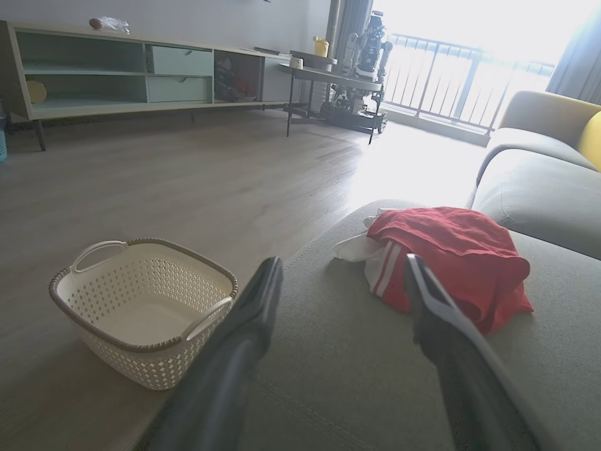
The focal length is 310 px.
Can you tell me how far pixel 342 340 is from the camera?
0.889 ft

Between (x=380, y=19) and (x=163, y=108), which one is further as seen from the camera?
(x=380, y=19)

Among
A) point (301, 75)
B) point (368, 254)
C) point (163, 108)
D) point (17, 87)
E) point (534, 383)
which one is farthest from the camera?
point (301, 75)

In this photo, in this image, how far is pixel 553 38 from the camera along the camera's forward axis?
9.372ft

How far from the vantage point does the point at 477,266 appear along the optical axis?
0.28 meters

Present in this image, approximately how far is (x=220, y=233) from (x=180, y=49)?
129.6 cm

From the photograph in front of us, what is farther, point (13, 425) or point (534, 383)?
point (13, 425)

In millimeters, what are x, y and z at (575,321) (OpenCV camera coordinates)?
(298, 105, 288)

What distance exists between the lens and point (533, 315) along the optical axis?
0.29m

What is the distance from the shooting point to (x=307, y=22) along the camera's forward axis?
3213mm

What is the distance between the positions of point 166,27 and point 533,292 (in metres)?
2.52

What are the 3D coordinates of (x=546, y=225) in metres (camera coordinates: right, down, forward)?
(0.561, -0.001, 0.626)

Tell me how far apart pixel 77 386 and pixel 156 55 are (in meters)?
1.66

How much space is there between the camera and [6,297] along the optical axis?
0.76m

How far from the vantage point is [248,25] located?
2648mm

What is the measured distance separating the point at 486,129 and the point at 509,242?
3.94 m

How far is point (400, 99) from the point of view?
12.933 ft

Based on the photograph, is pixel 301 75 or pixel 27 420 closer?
pixel 27 420

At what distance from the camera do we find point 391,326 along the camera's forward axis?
28.1 centimetres

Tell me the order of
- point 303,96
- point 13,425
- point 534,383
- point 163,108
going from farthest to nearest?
point 303,96
point 163,108
point 13,425
point 534,383

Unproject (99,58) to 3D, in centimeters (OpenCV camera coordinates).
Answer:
(-107.8, -90.2, 179.1)

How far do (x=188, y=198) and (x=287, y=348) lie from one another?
3.738 ft

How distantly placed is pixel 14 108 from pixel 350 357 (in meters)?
1.86
